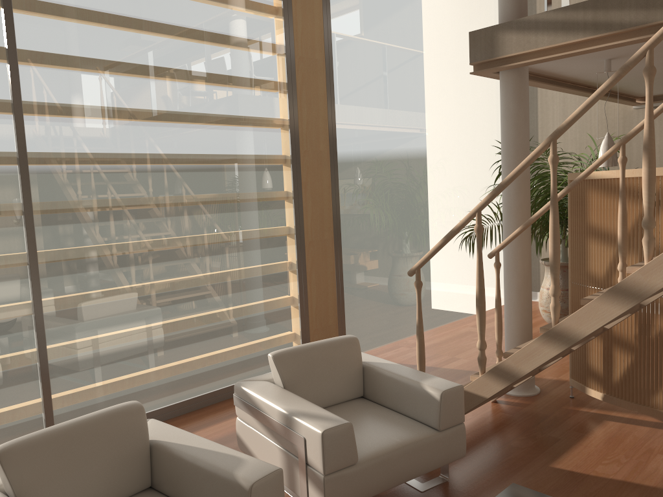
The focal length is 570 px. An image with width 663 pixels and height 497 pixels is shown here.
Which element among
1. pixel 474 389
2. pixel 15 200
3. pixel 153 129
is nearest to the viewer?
pixel 474 389

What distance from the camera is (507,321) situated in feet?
14.3

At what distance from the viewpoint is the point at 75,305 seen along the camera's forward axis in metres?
3.69

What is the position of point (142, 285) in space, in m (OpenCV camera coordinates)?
(-1.32, 0.26, 4.01)

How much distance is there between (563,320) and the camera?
279 cm

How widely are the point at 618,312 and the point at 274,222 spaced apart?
9.45 ft

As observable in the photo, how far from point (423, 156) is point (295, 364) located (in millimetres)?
3713

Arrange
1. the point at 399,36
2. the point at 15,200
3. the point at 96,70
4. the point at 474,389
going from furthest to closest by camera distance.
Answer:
the point at 399,36, the point at 96,70, the point at 15,200, the point at 474,389

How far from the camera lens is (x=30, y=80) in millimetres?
3459

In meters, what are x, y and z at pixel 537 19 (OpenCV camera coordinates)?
(1.37, -1.52, 3.81)

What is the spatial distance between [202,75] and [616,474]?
374 centimetres

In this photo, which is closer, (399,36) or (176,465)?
(176,465)

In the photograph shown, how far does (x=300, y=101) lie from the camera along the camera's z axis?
16.3ft

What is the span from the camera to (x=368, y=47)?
18.3ft

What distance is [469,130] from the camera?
6.86m

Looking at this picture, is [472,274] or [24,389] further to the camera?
[472,274]

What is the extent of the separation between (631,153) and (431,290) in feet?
9.40

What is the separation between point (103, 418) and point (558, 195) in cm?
294

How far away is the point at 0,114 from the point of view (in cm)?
338

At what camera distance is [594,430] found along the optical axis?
3660mm

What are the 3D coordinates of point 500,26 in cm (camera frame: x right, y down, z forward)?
(118, -154, 400)

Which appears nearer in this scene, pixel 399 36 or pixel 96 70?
pixel 96 70

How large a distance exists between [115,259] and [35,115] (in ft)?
3.35
